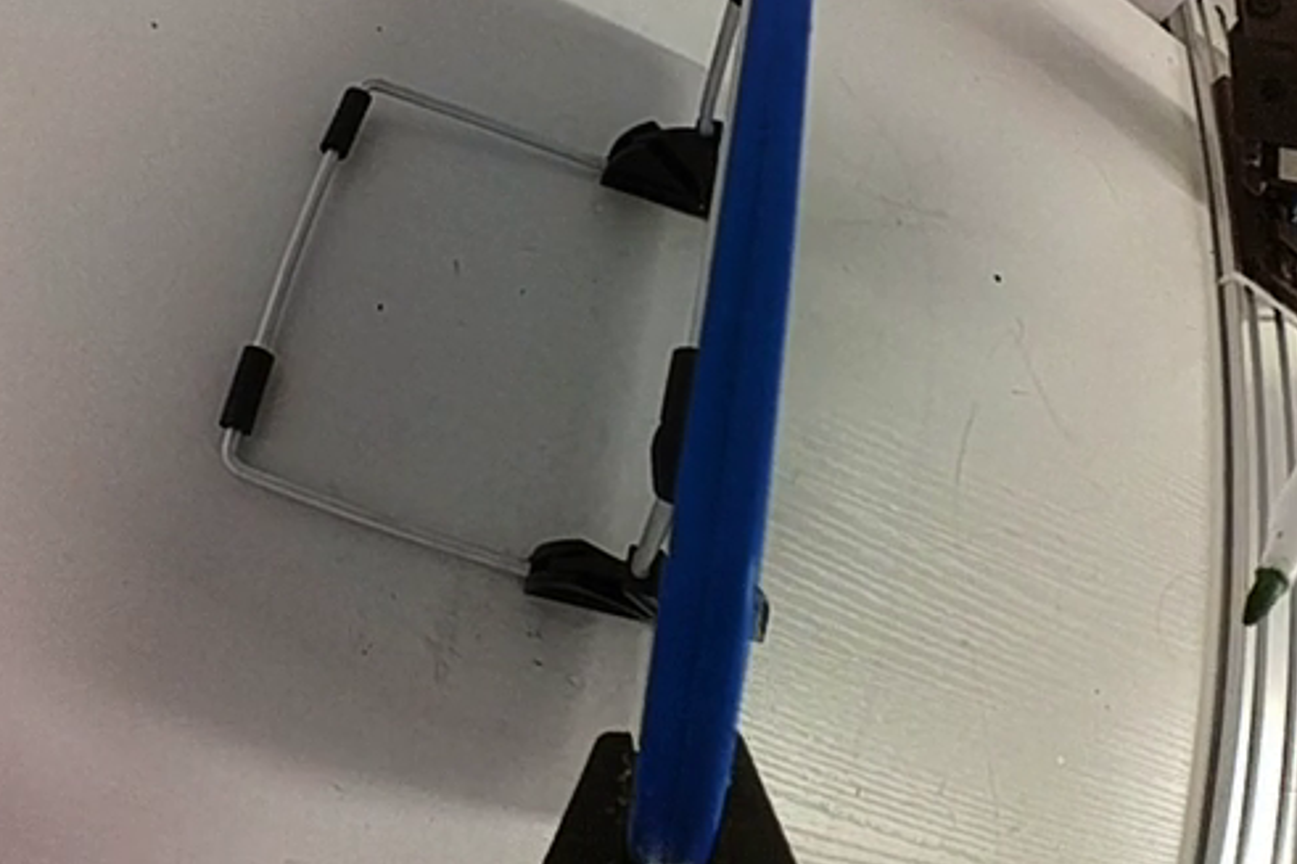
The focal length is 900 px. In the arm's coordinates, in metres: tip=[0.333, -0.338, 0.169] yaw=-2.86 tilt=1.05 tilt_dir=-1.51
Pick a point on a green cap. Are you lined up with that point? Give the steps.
Green cap: at (1271, 585)
Spot straight below the gripper: (473, 783)
Gap right in the picture ≈ 0.052 m
Gap up in the picture ≈ 0.010 m
Picture right, in the arm's axes = (cos(yaw), sin(yaw)) = (cos(-2.86), sin(-2.86)) = (-0.961, -0.278)
Picture up, in the arm's axes = (-sin(yaw), cos(yaw)) = (0.278, -0.961)
Move = gap right × picture right + gap up × picture up = 0.052 × (-0.961, -0.278) + 0.010 × (0.278, -0.961) = (-0.047, -0.024) m
New position = tip + move = (0.333, -0.338) + (-0.047, -0.024) = (0.286, -0.362) m
Length of the move = √((-0.047)² + (-0.024)²) = 0.053 m
Lined up (within 0.02 m)? 0.053 ≥ 0.02, so no
